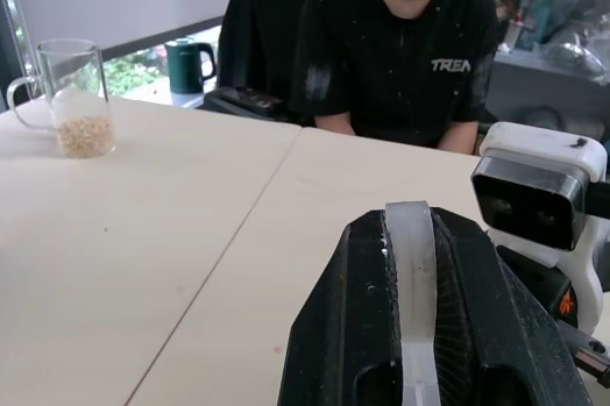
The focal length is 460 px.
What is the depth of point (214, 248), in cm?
42.0
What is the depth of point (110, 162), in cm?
53.0
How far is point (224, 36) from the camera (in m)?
1.122
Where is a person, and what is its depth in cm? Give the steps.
Location: (396, 48)
Opposite edges: (305, 3), (500, 35)
Span in pixels = √((500 − 305)² + (35 − 3)²) = 198 px
True span ≈ 41.0 cm
Distance from the camera = focal length × true span / span in pixels = 460 × 41.0 / 198 = 95.3 cm
